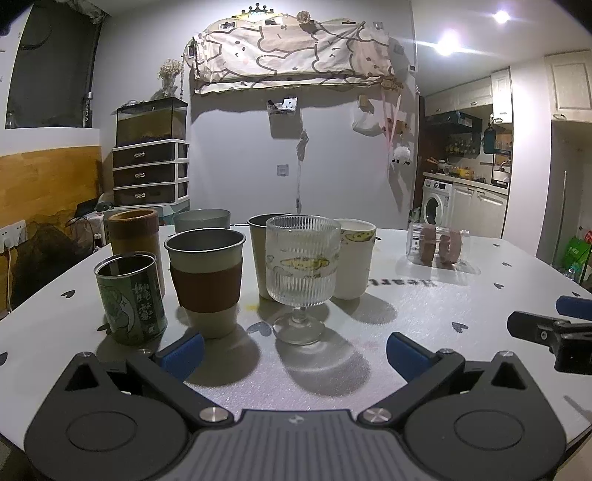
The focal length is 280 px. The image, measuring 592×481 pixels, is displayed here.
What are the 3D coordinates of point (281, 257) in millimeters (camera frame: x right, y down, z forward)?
(-12, -11, 237)

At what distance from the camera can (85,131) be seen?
95.6 cm

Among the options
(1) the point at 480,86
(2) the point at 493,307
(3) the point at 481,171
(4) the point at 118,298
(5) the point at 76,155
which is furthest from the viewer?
(3) the point at 481,171

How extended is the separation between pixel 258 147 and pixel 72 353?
3.794 feet

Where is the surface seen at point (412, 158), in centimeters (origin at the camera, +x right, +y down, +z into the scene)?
(56.9, -54.7, 118.7)

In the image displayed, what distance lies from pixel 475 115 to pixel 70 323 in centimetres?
330.8

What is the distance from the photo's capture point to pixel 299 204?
1278 millimetres

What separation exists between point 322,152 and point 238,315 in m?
1.06

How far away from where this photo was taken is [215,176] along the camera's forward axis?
1215 millimetres

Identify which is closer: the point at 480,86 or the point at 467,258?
the point at 467,258

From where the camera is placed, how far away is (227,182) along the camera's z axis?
48.40 inches

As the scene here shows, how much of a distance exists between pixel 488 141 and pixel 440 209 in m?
0.97

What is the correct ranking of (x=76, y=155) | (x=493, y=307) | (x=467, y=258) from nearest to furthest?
(x=493, y=307) < (x=467, y=258) < (x=76, y=155)

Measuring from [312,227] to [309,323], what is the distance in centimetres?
10.8

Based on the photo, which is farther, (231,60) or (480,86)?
(480,86)

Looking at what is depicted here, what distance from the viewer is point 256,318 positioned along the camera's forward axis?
0.32m

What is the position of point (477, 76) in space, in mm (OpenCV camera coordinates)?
(1619, -1724, 1589)

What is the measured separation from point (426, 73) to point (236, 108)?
2.11m

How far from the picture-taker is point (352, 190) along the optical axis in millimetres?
1250

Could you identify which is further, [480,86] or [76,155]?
[480,86]

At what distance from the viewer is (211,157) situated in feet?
3.86

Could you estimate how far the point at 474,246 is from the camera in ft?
2.08

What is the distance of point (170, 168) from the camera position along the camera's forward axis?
0.99 metres
